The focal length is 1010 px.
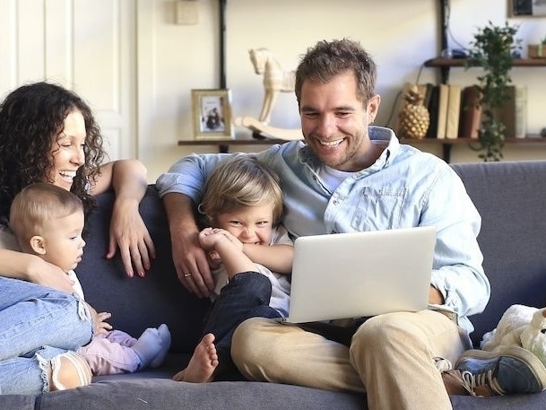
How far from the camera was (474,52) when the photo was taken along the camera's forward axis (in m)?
4.47

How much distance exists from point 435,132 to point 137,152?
1.31m

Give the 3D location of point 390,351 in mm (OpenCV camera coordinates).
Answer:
(214, 267, 1869)

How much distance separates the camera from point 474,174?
256cm

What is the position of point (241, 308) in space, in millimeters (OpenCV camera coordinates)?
(-67, 219, 2153)

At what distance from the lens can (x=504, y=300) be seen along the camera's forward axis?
2495 millimetres

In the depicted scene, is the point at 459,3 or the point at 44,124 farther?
the point at 459,3

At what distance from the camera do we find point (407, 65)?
456 cm

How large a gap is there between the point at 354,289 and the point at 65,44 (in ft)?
9.34

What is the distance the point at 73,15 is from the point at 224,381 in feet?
9.32

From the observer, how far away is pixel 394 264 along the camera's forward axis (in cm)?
196

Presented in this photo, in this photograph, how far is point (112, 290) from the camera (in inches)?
94.9

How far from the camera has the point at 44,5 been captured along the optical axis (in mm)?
4444

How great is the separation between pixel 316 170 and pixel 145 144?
2170mm

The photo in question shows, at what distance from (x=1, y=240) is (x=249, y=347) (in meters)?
0.65

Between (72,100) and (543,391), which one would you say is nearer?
(543,391)

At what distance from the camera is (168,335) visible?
2345 millimetres

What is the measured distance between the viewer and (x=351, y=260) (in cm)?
193

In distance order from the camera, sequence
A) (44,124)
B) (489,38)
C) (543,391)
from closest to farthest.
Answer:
(543,391) → (44,124) → (489,38)

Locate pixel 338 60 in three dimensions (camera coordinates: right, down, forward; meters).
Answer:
(0.15, -0.33, 2.34)

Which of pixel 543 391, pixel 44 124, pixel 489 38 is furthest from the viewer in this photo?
pixel 489 38

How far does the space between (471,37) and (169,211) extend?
2.52 meters

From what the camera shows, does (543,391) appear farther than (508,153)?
No
